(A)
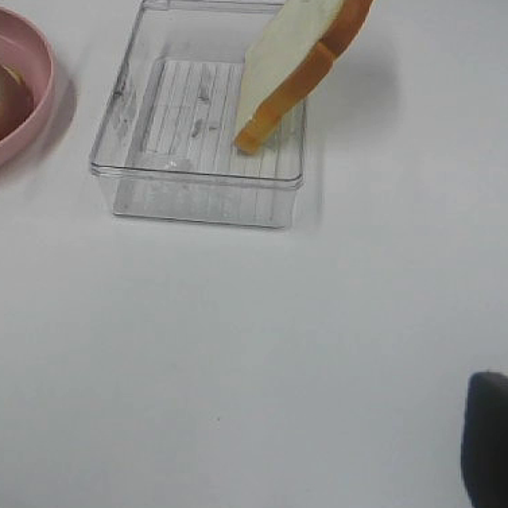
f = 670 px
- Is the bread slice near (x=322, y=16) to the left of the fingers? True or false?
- False.
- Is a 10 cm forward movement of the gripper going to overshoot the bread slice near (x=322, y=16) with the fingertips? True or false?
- False.
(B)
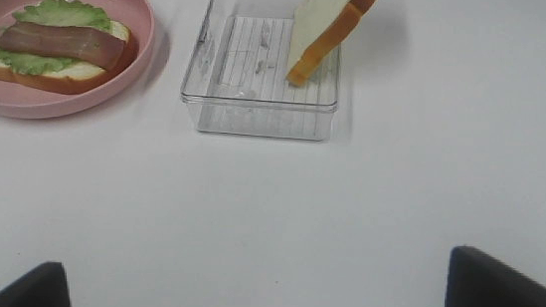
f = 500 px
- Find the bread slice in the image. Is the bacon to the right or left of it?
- Left.
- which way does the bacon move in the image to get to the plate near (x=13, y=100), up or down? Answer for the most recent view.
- Down.
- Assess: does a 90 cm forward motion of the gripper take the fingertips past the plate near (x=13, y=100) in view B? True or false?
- True.
